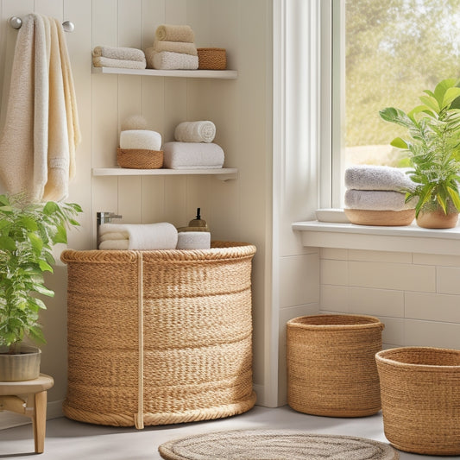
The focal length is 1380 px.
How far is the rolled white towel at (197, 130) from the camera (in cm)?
530.8
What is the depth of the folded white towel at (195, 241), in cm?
503.1
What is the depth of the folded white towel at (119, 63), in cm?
493.1
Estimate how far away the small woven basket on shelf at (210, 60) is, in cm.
534.1
